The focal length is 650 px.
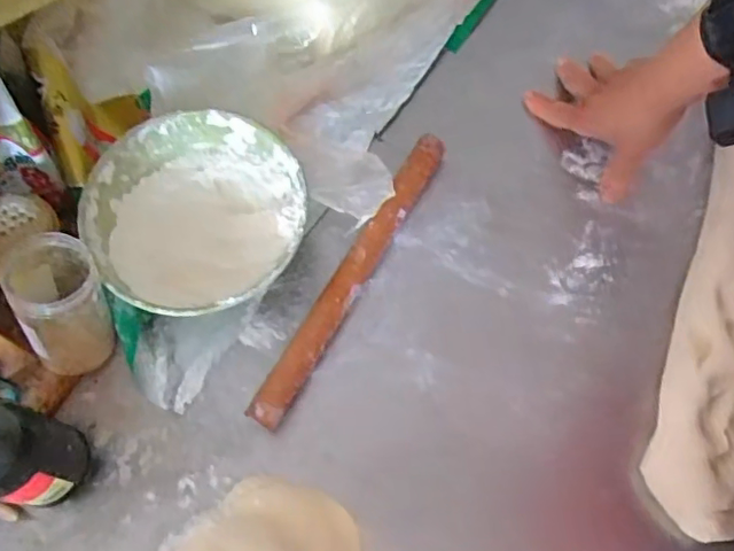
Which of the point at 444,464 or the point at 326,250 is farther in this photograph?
the point at 326,250

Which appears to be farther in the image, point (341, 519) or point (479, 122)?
point (479, 122)

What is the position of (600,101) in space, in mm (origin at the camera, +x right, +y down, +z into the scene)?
(185, -138, 519)

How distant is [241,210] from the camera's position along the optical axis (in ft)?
1.787

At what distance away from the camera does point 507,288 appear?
544 millimetres

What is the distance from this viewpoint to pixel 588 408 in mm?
501

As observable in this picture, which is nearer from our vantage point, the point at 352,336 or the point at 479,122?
the point at 352,336

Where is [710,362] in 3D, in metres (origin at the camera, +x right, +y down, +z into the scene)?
(0.245, 0.062, 0.467)

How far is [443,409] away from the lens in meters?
0.504

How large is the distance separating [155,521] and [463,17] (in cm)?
53.3

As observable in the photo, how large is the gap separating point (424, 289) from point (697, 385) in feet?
0.699

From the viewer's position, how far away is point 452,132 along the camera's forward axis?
0.605 m

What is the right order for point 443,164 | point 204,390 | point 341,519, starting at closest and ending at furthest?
point 341,519 < point 204,390 < point 443,164

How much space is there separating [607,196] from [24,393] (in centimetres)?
49.9

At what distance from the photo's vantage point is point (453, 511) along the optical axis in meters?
0.472

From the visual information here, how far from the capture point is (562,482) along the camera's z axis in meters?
0.478

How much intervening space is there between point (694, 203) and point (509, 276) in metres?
0.175

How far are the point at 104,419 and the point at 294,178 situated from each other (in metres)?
0.236

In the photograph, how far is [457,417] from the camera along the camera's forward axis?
0.501 metres

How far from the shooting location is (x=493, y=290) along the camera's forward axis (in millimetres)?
545

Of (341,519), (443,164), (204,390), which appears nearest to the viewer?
(341,519)

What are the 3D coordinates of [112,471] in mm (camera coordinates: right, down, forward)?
(-191, 147, 492)

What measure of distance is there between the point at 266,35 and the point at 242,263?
8.34 inches
